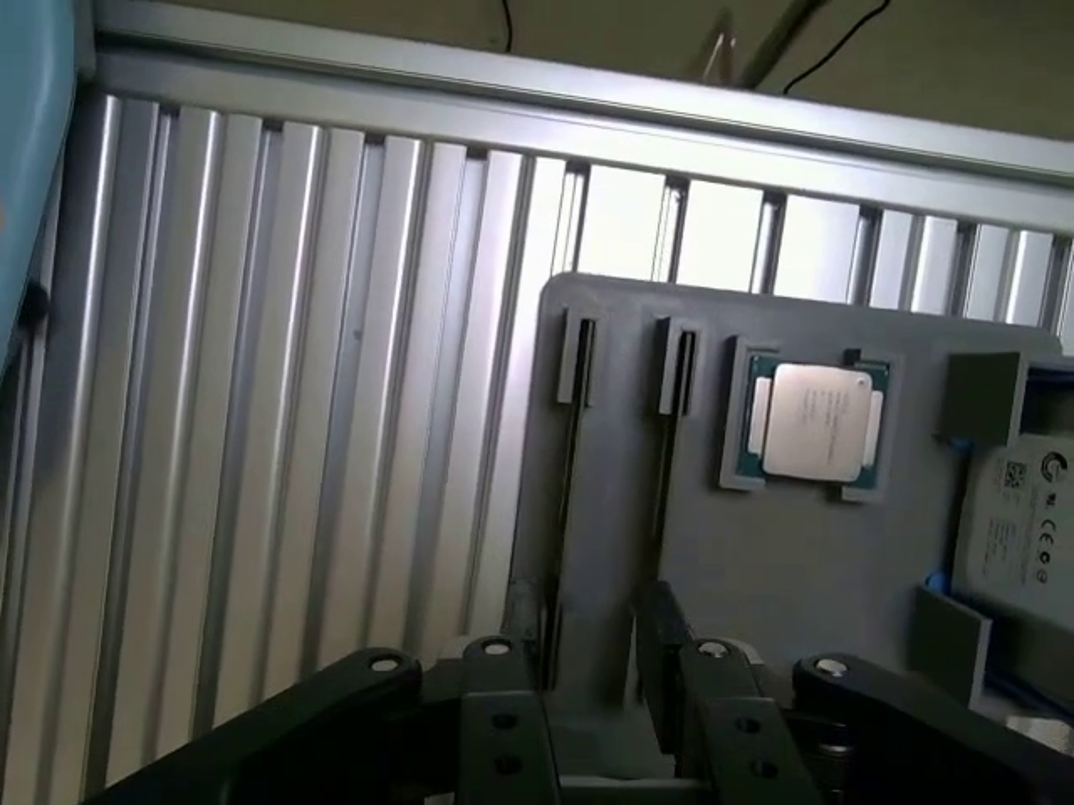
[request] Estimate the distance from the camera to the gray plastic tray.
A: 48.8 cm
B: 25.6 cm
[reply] B
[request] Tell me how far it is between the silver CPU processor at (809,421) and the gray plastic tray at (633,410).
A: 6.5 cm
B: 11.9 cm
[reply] A
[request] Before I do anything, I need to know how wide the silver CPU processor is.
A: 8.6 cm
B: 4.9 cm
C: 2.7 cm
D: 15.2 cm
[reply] B
